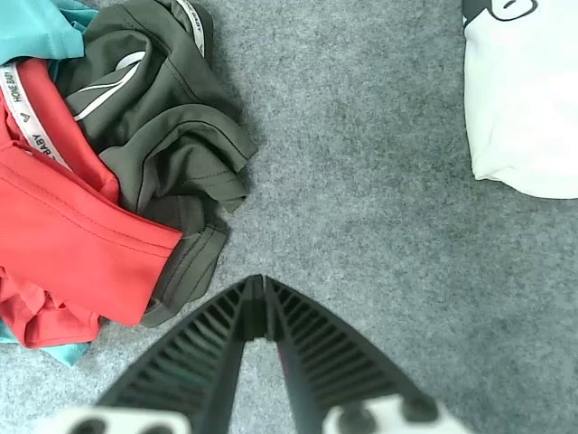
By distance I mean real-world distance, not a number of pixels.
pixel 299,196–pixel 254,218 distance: 3.0 cm
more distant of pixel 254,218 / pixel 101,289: Pixel 254,218
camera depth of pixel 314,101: 23.9 cm
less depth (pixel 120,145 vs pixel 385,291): Pixel 120,145
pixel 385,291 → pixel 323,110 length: 11.5 cm
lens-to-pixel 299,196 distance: 24.6 cm
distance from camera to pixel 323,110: 23.9 cm
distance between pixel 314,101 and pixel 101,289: 15.3 cm
